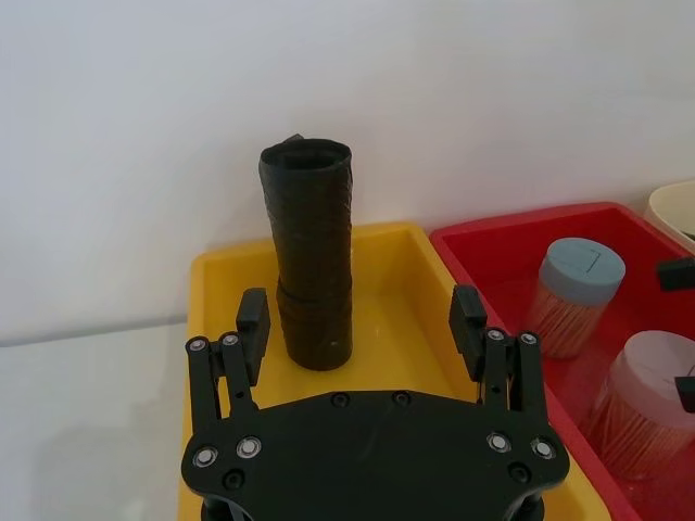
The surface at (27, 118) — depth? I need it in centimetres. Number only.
26.1

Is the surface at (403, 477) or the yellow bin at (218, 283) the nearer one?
surface at (403, 477)

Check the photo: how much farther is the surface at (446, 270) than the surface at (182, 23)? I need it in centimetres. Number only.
7.6

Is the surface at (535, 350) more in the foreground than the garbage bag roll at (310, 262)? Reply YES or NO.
YES

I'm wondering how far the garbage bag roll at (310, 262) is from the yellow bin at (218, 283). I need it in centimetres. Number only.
12.2

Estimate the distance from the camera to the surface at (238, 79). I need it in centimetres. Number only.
26.8

